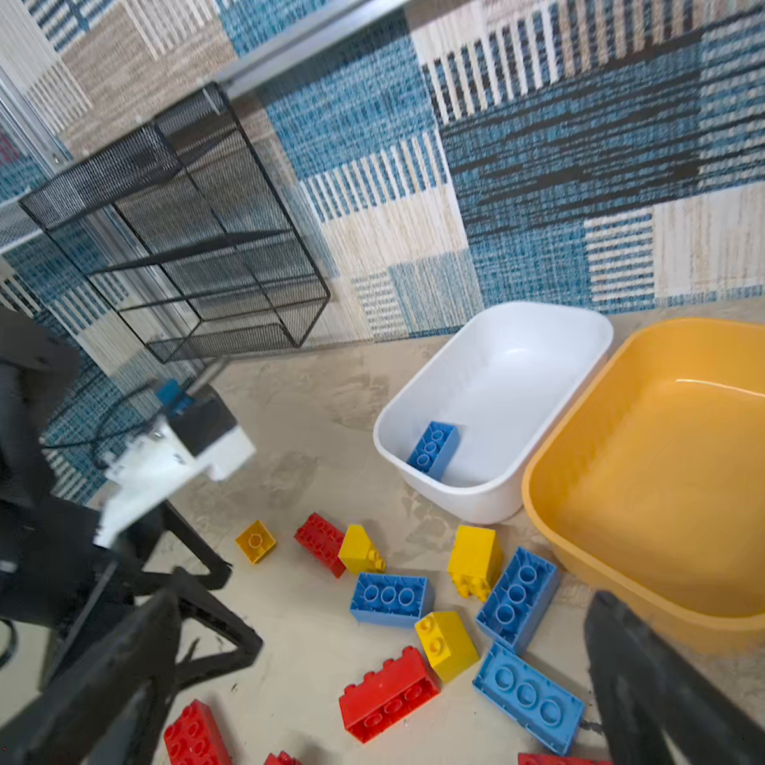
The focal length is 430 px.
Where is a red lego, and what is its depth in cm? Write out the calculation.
Location: (396, 689)
Endpoints: (343, 723), (429, 666)
Size in the image = sqrt((429 - 343)**2 + (723 - 666)**2) = 103 px
Real size ~ 6.7 cm
Depth = focal length * real size / size in the image = 430 * 6.7 / 103 = 28.0 cm
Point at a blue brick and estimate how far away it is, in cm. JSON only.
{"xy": [392, 601], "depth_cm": 34.8}
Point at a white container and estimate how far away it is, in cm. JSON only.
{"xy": [498, 384], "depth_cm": 51.1}
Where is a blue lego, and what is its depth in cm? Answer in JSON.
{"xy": [515, 686], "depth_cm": 28.7}
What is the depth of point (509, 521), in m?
0.38
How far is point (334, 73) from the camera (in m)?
0.50
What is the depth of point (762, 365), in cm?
36.0
